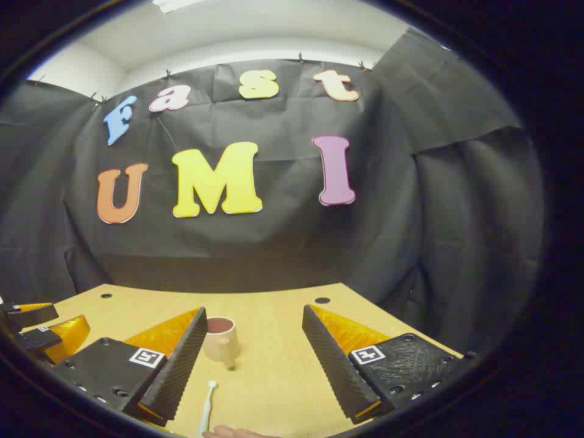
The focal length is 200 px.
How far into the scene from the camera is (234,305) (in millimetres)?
581

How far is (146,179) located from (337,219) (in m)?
0.81

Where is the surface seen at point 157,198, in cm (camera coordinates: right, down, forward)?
(-53.6, -10.3, 64.6)

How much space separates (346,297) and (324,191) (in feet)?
1.45

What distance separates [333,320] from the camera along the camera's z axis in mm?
113

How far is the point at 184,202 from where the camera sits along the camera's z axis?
662 millimetres

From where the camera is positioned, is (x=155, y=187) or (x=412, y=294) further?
(x=412, y=294)

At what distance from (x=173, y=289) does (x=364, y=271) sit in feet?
2.63

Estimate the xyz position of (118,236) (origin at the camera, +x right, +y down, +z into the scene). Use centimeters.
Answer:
(-74.5, 8.3, 59.0)

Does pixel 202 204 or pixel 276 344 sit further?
pixel 202 204

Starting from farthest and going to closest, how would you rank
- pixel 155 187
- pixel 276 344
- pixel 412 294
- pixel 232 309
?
pixel 412 294 → pixel 155 187 → pixel 232 309 → pixel 276 344

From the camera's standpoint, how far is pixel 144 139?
65.6 centimetres

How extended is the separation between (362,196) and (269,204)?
36.4cm

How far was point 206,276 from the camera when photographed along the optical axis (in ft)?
2.19

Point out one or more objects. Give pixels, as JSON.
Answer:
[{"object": "toothbrush", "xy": [207, 404]}]

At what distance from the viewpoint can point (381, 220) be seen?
73.3cm

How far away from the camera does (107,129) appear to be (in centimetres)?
61.0

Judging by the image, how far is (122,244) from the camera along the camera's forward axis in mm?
591
